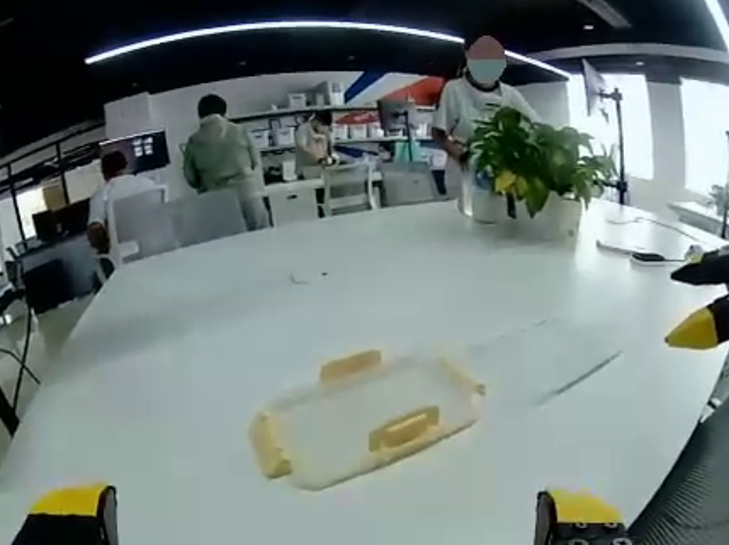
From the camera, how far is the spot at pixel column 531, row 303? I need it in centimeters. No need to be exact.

49cm.

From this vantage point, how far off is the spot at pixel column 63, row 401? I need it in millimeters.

314mm.

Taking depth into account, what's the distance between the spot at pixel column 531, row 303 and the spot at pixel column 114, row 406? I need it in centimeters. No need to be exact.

57cm.

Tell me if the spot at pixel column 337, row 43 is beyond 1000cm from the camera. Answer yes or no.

No.

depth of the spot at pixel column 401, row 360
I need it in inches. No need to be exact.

15in.

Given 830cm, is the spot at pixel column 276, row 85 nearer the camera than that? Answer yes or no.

Yes.

